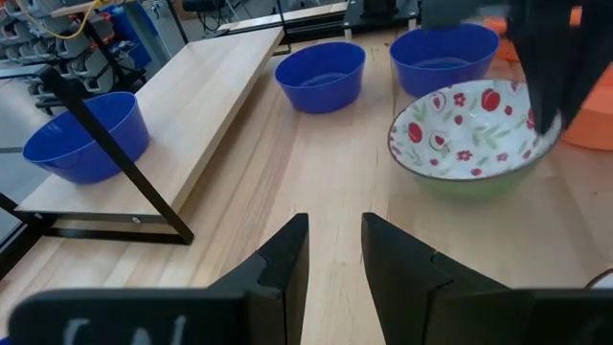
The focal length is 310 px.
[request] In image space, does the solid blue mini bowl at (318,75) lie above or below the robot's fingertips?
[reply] above
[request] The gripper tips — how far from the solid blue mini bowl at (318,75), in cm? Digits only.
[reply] 38.8
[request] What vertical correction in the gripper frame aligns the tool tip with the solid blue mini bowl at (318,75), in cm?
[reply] up 4.0
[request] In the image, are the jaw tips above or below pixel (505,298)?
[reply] above
